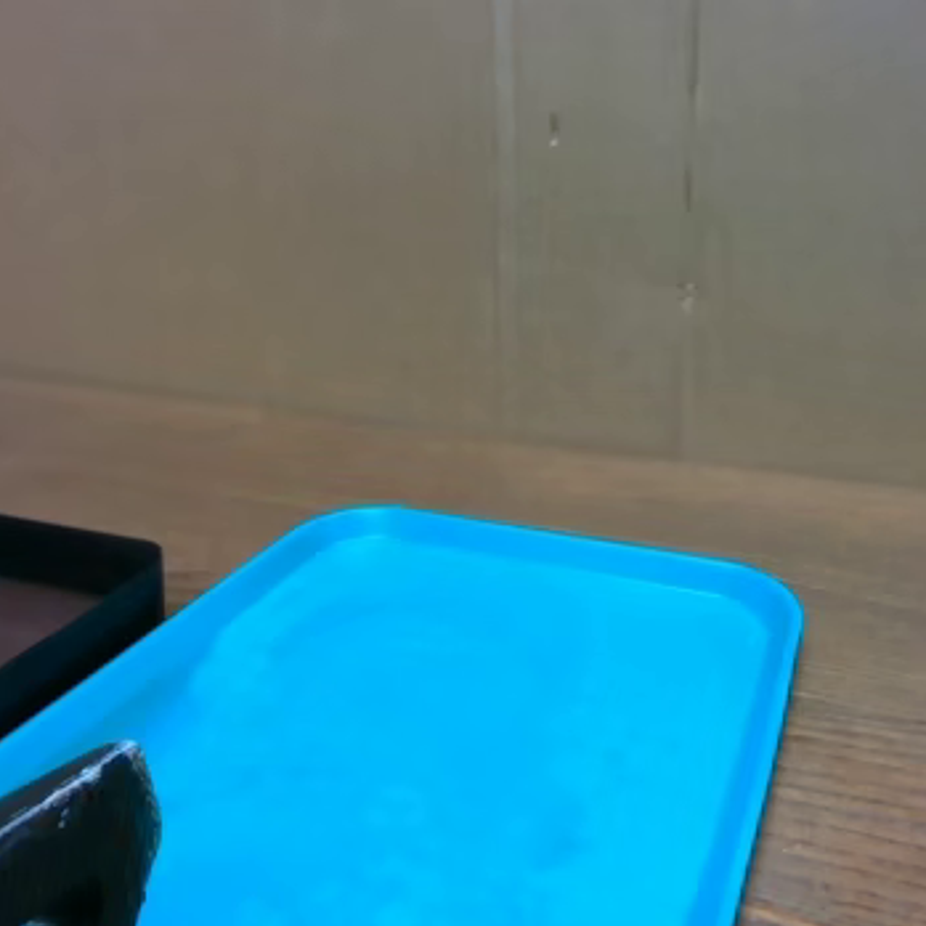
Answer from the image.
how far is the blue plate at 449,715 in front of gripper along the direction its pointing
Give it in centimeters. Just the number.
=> 23
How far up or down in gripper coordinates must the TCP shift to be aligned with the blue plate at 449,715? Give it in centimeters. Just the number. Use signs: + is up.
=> -18
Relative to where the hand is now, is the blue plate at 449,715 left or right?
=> left
